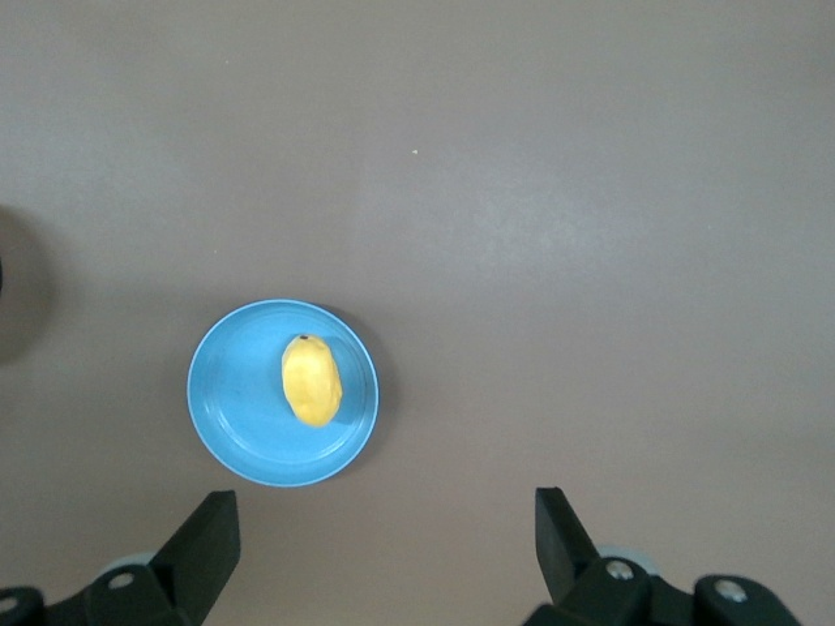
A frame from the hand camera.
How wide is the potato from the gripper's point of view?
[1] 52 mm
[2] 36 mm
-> 1
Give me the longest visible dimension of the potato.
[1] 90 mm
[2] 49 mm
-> 1
